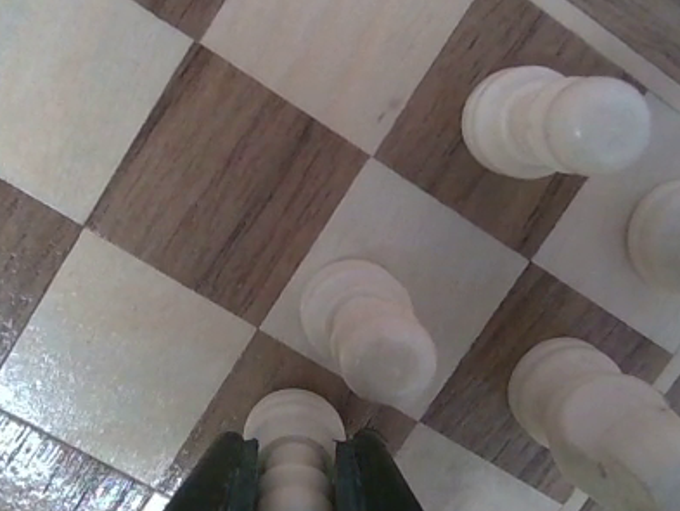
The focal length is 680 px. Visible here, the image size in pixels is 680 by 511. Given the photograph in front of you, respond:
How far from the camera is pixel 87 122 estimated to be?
91 mm

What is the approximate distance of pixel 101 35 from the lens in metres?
0.089

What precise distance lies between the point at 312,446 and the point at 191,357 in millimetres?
23

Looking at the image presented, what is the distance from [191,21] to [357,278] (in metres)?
0.042

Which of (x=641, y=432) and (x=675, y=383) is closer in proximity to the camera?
(x=641, y=432)

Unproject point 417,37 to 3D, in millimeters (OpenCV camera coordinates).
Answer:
(11, -31, 96)

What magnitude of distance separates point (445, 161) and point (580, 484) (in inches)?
1.87

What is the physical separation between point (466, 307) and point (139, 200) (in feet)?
0.169

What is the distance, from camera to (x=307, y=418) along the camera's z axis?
97 mm

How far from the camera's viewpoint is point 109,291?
97mm

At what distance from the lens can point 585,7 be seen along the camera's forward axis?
99 millimetres

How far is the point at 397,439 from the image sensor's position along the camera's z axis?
0.109m

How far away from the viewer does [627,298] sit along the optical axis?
0.110m

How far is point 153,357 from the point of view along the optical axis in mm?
100

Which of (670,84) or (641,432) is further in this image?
(670,84)

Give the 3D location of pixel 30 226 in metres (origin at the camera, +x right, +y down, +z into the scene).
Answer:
(-0.044, -0.004, 0.093)
